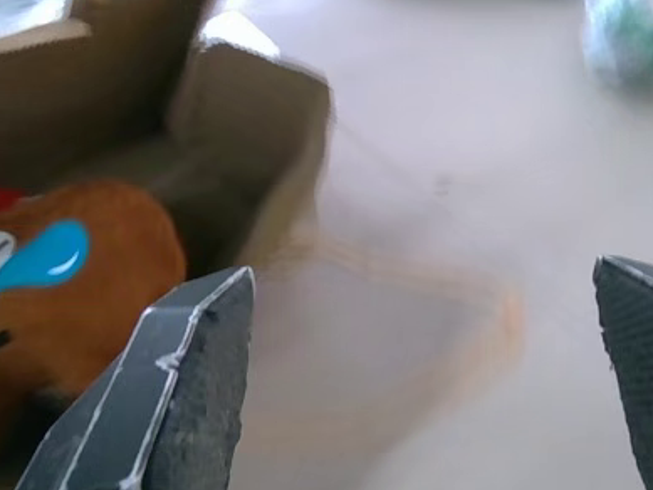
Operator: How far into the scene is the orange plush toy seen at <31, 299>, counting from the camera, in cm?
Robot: About 20.0 centimeters.
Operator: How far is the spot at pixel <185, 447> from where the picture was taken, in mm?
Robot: About 70 millimeters.
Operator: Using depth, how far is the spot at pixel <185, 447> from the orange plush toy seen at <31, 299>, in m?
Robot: About 0.149 meters.
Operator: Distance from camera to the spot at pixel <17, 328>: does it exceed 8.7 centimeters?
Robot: Yes.
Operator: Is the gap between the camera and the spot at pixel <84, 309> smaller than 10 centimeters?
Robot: No.
